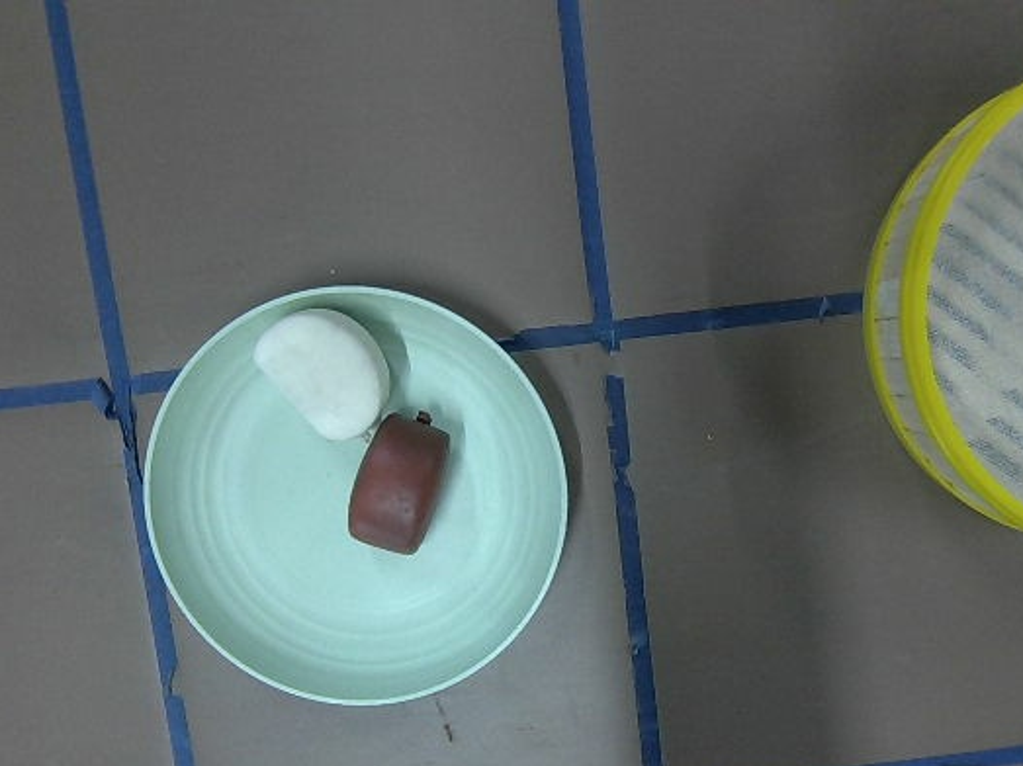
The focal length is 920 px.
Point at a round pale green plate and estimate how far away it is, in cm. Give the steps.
Location: (335, 620)
Opposite edges: (145, 495), (566, 495)
Size in pixels = 566 - 145 = 421 px
True size ≈ 19.8 cm
Depth = focal length × true size / size in pixels = 920 × 19.8 / 421 = 43.3 cm
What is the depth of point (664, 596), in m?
0.47
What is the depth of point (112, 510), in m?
0.46
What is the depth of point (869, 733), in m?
0.48
